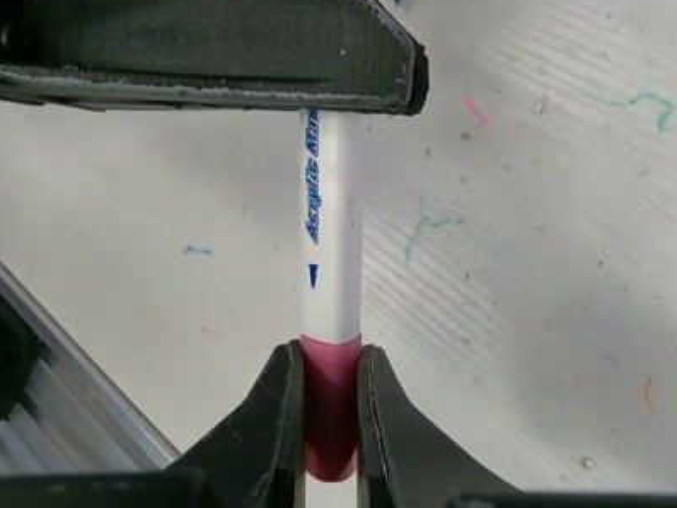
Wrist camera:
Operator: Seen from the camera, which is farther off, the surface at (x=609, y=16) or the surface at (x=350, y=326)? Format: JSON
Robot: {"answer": "surface at (x=609, y=16)"}
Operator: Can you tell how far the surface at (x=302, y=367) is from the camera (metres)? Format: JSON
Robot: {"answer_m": 0.130}
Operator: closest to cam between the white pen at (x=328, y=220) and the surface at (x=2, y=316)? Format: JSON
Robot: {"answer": "white pen at (x=328, y=220)"}
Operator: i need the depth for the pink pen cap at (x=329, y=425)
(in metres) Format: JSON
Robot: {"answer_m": 0.138}
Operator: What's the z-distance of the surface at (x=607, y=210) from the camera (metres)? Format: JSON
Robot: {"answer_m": 0.228}
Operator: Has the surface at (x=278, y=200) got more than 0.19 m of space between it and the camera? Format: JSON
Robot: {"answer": true}
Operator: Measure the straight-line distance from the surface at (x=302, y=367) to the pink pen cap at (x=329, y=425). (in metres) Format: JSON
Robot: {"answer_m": 0.016}
